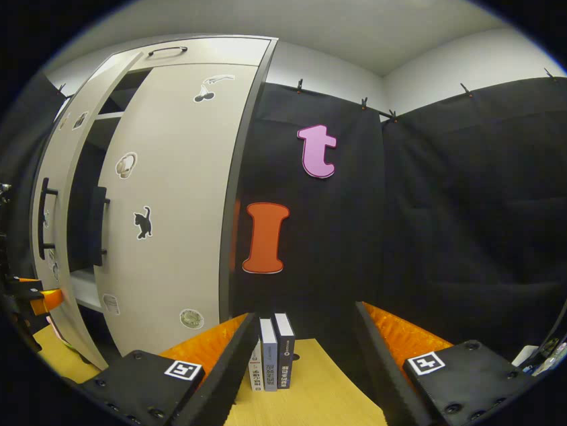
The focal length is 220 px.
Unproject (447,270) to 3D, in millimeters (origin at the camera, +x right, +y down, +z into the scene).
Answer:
(691, 274, 683)

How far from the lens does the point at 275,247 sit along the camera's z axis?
972mm

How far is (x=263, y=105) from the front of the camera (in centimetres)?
99.7

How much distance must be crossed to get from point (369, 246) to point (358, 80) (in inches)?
67.12

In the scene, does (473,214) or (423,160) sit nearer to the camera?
(473,214)

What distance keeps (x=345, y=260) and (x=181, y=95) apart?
3.414 ft

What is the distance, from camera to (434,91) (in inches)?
41.83

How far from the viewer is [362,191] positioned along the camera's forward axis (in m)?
1.081

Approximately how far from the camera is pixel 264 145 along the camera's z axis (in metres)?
0.985

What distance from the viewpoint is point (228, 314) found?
34.6 centimetres

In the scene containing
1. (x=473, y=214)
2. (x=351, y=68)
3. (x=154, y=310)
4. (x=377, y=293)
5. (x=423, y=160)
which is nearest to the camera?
(x=154, y=310)

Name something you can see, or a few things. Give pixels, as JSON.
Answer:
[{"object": "wooden table", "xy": [311, 416]}]

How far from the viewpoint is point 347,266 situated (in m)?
1.044

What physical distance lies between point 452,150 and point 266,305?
1231mm

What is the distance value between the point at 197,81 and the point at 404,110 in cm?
171.5

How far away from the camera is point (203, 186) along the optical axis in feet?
1.154

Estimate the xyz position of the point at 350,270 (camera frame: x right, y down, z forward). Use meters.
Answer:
(0.348, 0.339, 1.046)

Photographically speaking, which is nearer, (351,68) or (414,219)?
(414,219)
